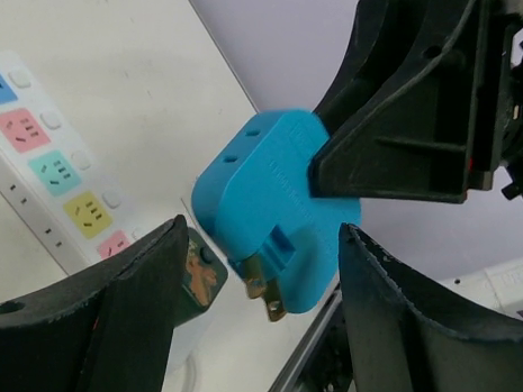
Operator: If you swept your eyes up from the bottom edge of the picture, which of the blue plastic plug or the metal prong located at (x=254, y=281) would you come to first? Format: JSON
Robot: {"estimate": "the metal prong"}
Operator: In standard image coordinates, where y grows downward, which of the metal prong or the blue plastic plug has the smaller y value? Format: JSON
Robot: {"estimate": "the blue plastic plug"}
